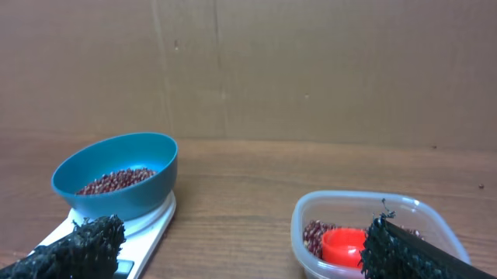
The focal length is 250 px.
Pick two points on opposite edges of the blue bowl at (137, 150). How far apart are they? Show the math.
True size ~ 16.2 cm
Opposite edges: (53, 176), (175, 176)
Size in the image = 175 - 53 = 122 px
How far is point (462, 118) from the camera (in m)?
0.512
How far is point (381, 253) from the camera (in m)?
0.087
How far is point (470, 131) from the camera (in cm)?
51.8
